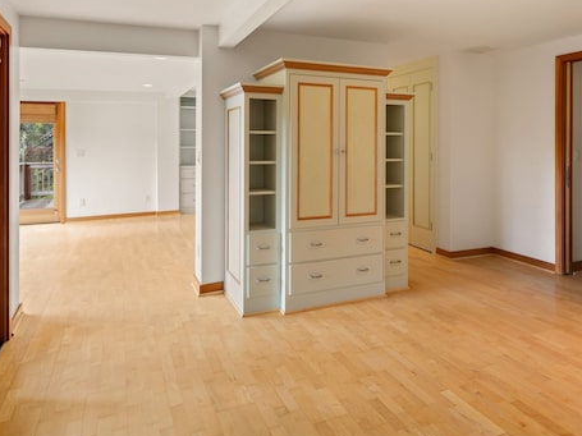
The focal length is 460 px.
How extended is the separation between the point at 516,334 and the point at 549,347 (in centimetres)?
25

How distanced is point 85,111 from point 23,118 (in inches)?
40.7

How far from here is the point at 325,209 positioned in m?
3.88

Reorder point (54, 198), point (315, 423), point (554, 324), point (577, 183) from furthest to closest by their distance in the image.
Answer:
1. point (54, 198)
2. point (577, 183)
3. point (554, 324)
4. point (315, 423)

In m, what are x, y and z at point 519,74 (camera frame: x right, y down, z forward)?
(2.62, -1.65, 5.38)

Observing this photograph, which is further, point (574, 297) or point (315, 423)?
point (574, 297)

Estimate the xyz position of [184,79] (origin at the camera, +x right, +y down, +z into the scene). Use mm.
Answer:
(-1640, -2131, 7051)

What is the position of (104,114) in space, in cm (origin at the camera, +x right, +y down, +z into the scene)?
(-352, -195, 857)

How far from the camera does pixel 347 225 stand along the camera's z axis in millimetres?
3988

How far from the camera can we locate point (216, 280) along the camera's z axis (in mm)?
4302

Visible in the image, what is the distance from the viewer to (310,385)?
261cm

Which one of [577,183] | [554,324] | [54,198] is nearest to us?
[554,324]

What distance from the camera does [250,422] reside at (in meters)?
2.25

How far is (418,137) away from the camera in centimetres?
614

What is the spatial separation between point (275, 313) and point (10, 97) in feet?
8.33

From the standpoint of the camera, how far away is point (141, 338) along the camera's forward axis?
326 cm

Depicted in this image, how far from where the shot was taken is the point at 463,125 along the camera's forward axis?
223 inches

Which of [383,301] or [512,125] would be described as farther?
[512,125]

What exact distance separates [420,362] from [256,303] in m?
1.42

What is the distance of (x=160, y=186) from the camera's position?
9134 millimetres

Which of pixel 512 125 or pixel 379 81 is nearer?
pixel 379 81

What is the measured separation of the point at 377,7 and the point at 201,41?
5.02 ft

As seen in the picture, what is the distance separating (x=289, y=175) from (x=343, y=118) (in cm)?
68
